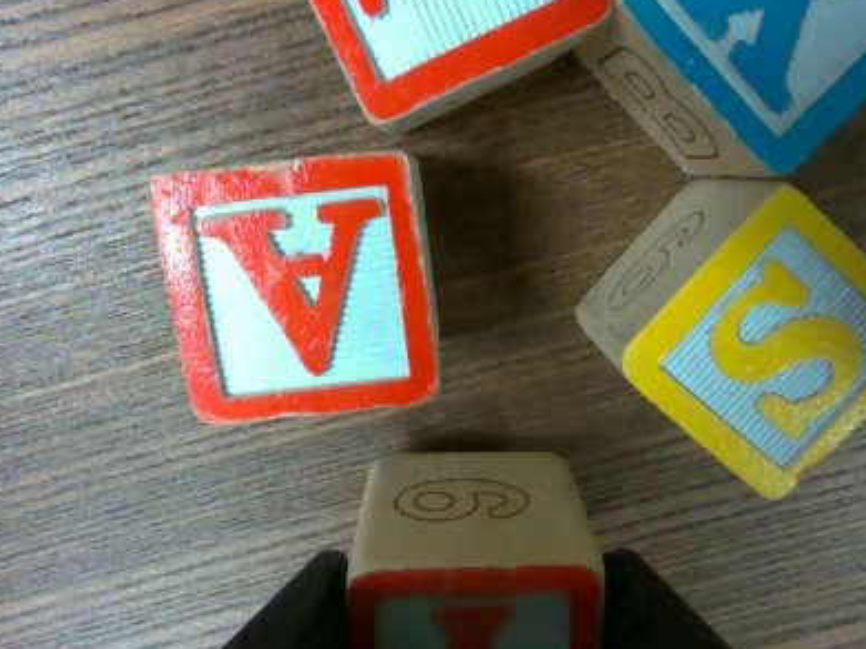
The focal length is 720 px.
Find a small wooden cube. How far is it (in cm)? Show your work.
Position in the image: (754, 324)
Endpoints: (670, 415), (841, 236)
Span in pixels = √((841 − 670)² + (415 − 236)²) = 248 px
Real span ≈ 2.9 cm
Depth = focal length × real span / span in pixels = 720 × 2.9 / 248 = 8.4 cm
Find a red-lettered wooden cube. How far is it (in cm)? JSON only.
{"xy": [448, 9], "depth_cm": 7.7}
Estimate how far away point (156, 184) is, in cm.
7.9
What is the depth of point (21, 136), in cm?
10.6
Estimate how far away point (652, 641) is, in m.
0.070
